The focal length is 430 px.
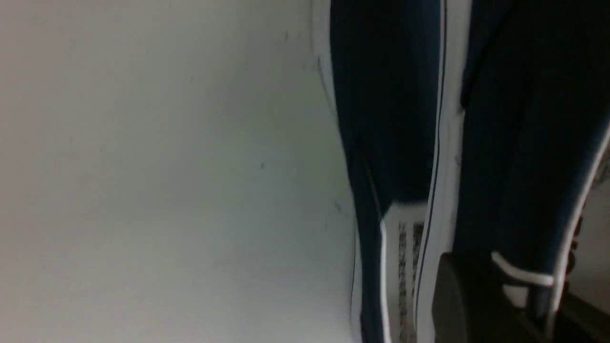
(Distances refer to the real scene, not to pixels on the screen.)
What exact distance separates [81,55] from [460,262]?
0.719 feet

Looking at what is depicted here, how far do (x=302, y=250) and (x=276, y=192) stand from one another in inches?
1.57

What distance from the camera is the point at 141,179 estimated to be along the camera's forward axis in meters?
0.243

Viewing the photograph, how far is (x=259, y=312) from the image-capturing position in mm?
263

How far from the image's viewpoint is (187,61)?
0.791ft

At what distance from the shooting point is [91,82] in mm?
234

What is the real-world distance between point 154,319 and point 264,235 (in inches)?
3.13

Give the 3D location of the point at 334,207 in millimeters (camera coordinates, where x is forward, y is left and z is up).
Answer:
(265, -17, -19)

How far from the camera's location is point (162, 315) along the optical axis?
252 millimetres

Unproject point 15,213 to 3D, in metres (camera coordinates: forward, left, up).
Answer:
(0.233, 0.158, -0.020)

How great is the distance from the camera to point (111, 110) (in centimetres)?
23.7

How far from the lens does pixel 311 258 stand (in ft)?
0.870

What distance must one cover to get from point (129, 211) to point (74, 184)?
1.27 inches

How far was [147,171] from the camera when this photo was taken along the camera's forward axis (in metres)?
0.243
